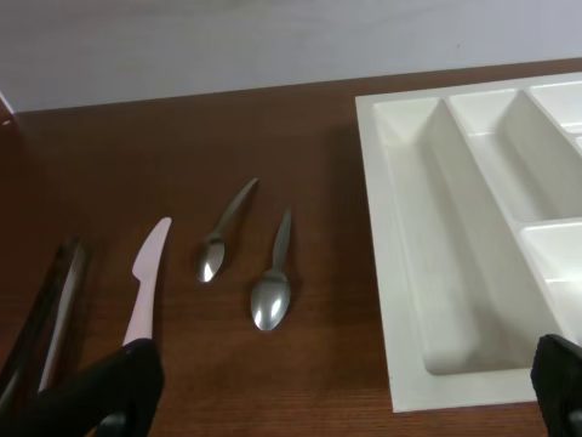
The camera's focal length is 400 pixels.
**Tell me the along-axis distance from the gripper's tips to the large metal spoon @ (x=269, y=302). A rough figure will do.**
15 centimeters

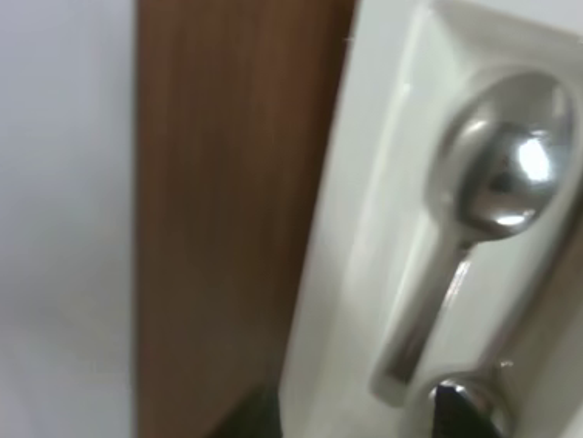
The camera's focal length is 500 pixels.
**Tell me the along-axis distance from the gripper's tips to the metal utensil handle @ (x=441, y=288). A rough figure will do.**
13 centimeters

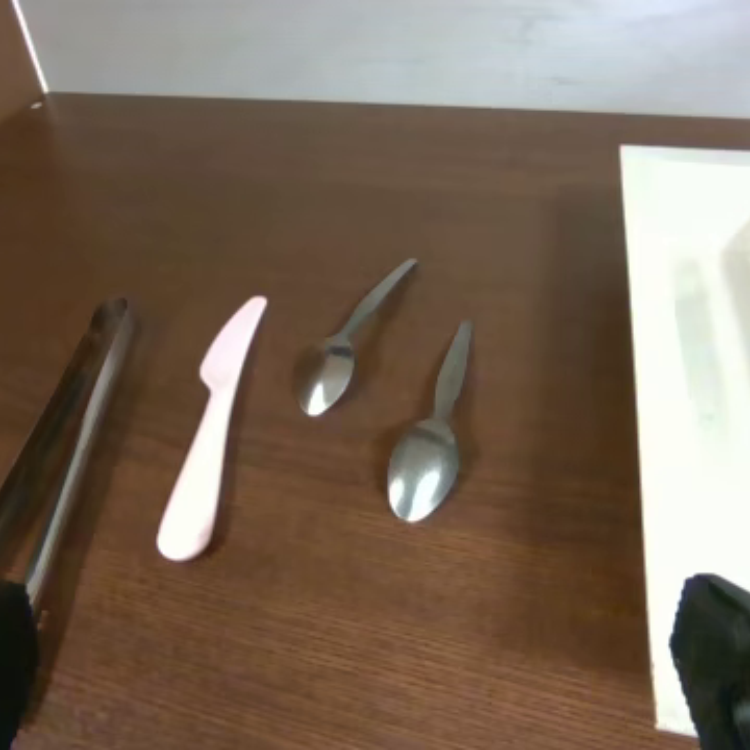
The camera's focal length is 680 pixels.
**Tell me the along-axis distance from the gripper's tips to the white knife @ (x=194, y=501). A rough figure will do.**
16 centimeters

